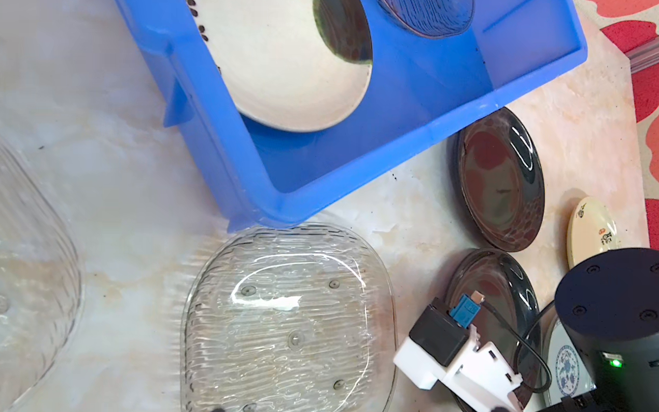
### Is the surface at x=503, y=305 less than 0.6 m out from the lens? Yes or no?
yes

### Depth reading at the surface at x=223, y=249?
From where the picture was taken, the surface at x=223, y=249 is about 0.223 m away.

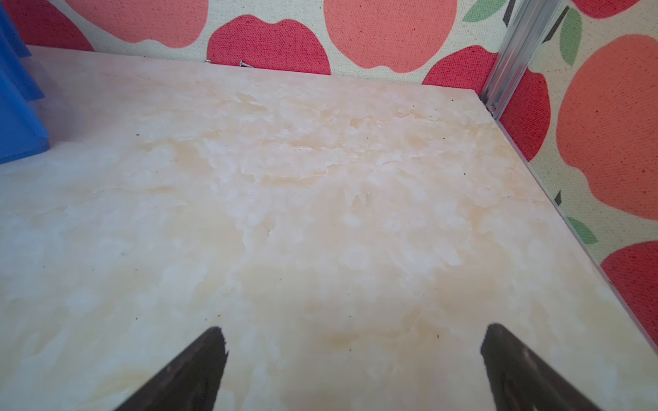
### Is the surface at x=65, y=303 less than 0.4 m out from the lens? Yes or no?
yes

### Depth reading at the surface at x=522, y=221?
From where the picture was taken, the surface at x=522, y=221 is about 0.232 m away.

